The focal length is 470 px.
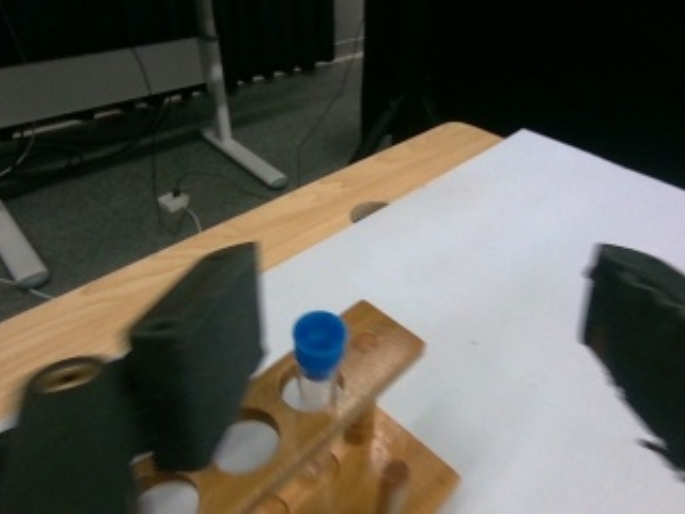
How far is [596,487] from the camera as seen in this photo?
224 mm

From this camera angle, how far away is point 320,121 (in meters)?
2.033

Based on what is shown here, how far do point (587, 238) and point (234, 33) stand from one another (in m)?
2.087

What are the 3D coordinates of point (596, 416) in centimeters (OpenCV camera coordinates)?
(14.6, 9.2, 25.4)

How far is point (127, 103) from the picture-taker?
1.933 metres

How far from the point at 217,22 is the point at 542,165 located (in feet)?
6.331

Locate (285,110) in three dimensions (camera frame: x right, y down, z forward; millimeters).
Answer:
(-247, -654, 2102)

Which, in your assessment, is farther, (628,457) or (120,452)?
(628,457)

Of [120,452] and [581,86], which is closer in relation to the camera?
[120,452]

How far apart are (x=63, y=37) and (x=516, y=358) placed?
6.074 ft

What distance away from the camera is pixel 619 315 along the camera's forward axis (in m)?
0.080

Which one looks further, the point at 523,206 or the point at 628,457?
the point at 523,206

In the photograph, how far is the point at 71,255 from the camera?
1319mm

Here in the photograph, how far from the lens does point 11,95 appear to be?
4.389 ft

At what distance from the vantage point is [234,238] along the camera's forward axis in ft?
1.337

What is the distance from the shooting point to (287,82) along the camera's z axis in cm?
236.5

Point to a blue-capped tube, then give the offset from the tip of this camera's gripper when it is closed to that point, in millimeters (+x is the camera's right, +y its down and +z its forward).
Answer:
(320, 358), offset (-25, 22, 26)

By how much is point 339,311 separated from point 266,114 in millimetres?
1900
